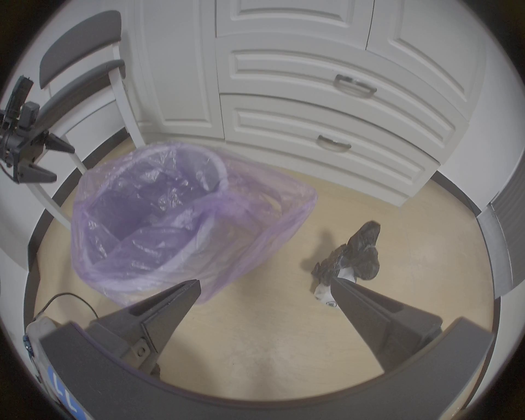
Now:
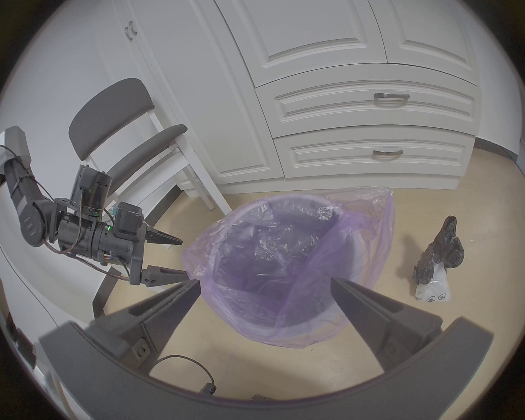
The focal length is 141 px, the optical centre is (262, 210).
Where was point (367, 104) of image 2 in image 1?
[326, 83]
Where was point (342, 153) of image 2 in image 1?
[286, 128]
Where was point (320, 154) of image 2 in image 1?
[263, 122]
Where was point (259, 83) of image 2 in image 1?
[222, 33]
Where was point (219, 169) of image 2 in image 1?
[164, 116]
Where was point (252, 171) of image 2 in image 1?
[195, 125]
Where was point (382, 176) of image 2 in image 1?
[324, 166]
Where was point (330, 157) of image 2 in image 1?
[273, 129]
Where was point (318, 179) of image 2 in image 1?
[258, 150]
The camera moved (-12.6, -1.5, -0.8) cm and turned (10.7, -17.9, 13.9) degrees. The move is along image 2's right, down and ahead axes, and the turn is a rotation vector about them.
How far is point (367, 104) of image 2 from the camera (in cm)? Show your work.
Match in image 1: (326, 83)
Lens distortion: too large to triangulate
Depth ≈ 28.3 cm
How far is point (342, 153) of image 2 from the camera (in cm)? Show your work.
Match in image 1: (286, 128)
Lens distortion: too large to triangulate
Depth ≈ 43.2 cm
